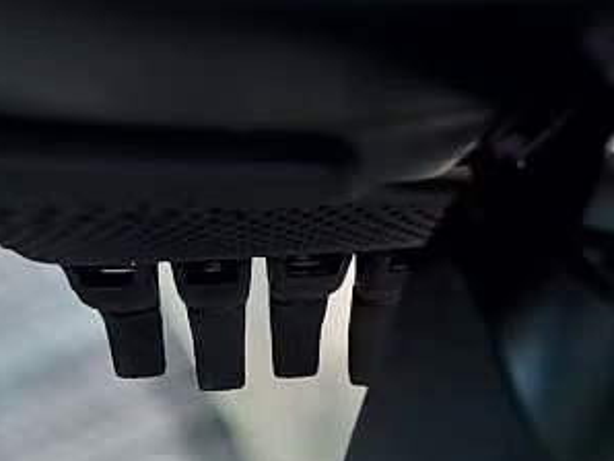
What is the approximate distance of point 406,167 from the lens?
2.66 inches

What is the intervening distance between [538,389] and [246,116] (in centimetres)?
3.4

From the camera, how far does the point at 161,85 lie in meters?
0.055

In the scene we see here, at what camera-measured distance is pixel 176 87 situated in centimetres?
5.5

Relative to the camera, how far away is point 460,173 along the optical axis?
7.4 centimetres

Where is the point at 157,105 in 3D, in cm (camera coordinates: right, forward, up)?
(-1.4, 5.7, 1.1)

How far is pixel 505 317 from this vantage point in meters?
0.052

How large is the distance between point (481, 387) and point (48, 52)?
45mm

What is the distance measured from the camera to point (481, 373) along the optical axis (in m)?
0.053

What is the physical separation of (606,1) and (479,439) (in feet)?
0.115

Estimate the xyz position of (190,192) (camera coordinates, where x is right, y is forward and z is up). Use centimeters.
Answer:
(-1.3, 7.0, 0.4)

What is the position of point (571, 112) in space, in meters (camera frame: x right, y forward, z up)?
(0.023, 0.060, 0.010)

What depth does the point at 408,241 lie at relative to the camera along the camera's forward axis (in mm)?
87

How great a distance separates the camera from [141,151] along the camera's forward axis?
62 mm

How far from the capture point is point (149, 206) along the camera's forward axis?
7.3cm
